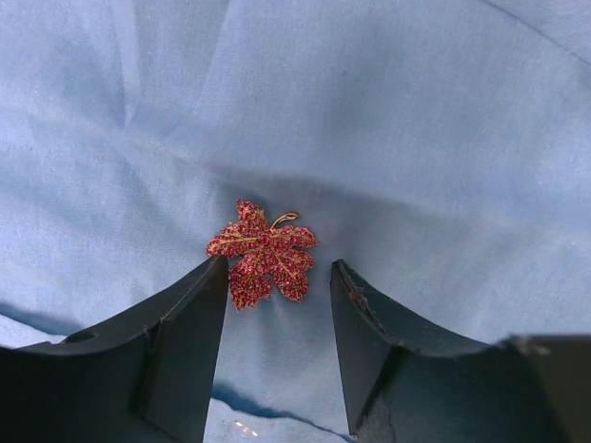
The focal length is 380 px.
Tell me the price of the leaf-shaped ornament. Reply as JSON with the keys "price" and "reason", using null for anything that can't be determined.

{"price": null, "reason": "The photo shows no price, so I can't tell what it costs."}

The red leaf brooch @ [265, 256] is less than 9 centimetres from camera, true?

nope

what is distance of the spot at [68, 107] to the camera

About 13.6 centimetres.

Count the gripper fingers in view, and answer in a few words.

Two gripper fingers

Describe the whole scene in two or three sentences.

A red, glittery leaf-shaped ornament with gold-coloured veins and a curved stem lies on light blue fabric. The fabric has soft folds and creases, and two dark gripper fingers reach in from the bottom of the view.

